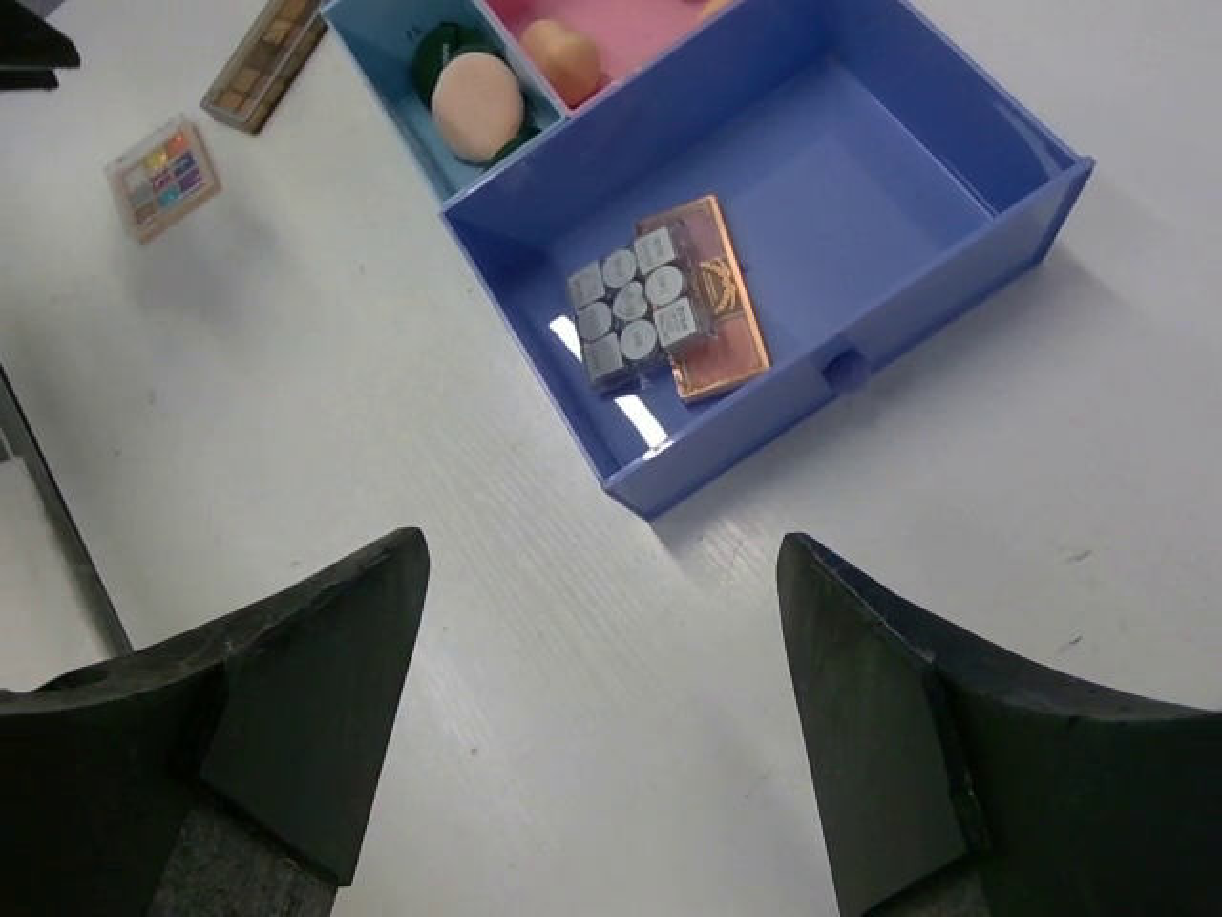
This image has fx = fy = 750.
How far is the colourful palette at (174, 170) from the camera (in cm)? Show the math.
Real size ~ 7.5 cm
Opposite edges: (120, 209), (204, 149)
Size in pixels = sqrt((204 - 120)**2 + (209 - 149)**2) = 103 px
Distance = focal length * real size / size in pixels = 750 * 7.5 / 103 = 54.6 cm
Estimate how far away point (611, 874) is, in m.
0.33
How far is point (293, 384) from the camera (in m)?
0.44
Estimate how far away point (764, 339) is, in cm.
36.9
